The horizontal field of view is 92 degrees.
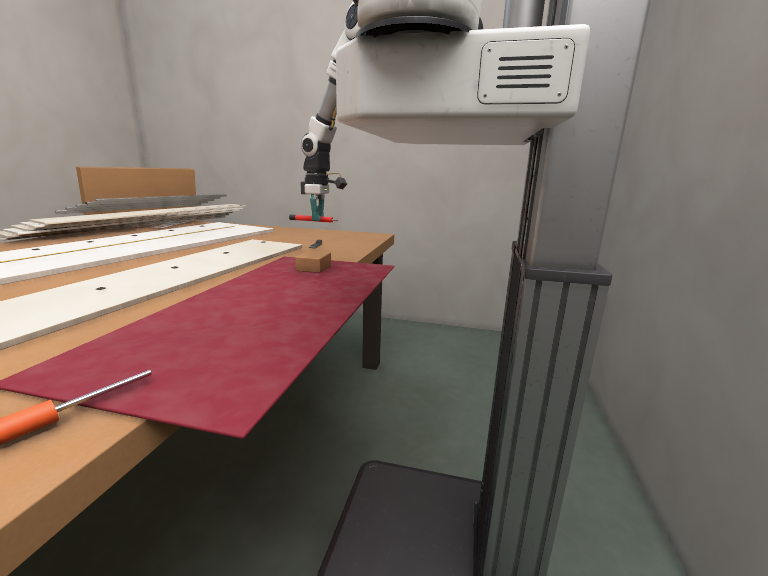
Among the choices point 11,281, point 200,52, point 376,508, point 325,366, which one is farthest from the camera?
point 200,52

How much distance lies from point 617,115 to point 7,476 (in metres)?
0.779

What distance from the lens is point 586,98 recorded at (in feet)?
1.482

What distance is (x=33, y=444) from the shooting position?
42.5cm

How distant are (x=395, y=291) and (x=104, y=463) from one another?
7.398ft

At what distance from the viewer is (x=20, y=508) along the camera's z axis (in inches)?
13.66

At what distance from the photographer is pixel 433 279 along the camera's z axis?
100.15 inches

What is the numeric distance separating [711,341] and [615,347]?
645 mm

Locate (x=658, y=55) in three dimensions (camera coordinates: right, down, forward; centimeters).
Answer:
(109.7, -93.0, 149.4)

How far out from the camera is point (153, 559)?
3.338ft

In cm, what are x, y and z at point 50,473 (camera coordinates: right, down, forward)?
(-34.5, 19.2, 38.7)

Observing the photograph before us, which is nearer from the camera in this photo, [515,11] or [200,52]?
[515,11]

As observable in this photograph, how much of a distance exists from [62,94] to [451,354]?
9.090 ft

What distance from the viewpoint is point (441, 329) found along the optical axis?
2.545 m

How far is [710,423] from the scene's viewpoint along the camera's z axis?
3.223 ft

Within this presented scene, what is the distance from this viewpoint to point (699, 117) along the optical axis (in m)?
1.169

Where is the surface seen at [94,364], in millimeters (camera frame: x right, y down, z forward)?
(-451, 119, 583)

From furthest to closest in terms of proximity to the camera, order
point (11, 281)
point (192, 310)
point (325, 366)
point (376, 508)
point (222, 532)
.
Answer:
1. point (325, 366)
2. point (222, 532)
3. point (11, 281)
4. point (376, 508)
5. point (192, 310)

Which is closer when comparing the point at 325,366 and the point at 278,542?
the point at 278,542

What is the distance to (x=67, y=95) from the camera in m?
2.242

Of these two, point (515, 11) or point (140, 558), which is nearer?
point (515, 11)

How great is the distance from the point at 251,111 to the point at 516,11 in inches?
94.74

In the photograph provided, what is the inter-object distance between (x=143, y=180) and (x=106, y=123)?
0.738 m
